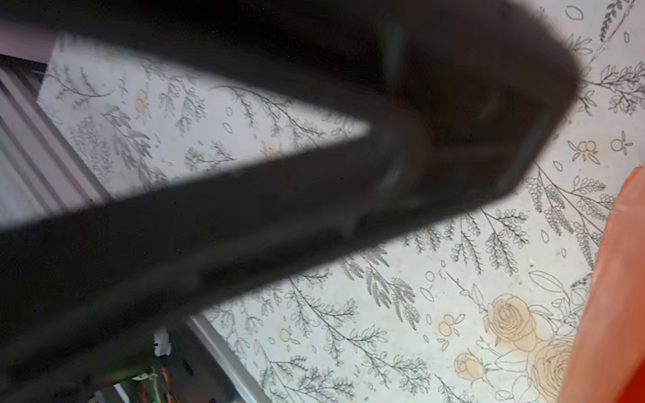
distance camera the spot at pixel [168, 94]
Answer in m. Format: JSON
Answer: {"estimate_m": 0.418}
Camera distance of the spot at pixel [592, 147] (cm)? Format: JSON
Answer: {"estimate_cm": 22.0}
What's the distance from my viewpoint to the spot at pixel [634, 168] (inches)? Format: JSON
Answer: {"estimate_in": 8.2}
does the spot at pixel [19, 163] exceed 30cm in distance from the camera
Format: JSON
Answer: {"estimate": true}
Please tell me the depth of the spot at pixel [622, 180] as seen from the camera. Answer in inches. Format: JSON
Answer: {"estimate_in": 8.3}
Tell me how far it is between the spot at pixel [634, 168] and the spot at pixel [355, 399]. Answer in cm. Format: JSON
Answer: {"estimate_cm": 22.7}
